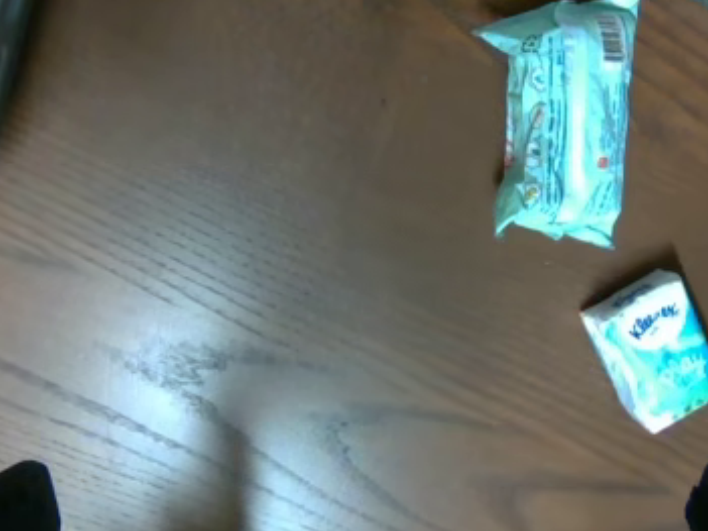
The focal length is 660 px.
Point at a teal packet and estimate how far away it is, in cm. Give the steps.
Location: (567, 43)
Opposite edges: (539, 231), (559, 2)
Span in pixels = sqrt((559 - 539)^2 + (231 - 2)^2) = 230 px
Actual span: about 10.8 cm
Distance from the camera = focal length * actual span / span in pixels = 660 * 10.8 / 230 = 31.0 cm
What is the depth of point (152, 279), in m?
0.344
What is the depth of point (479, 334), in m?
0.365
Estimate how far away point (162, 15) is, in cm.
31.6
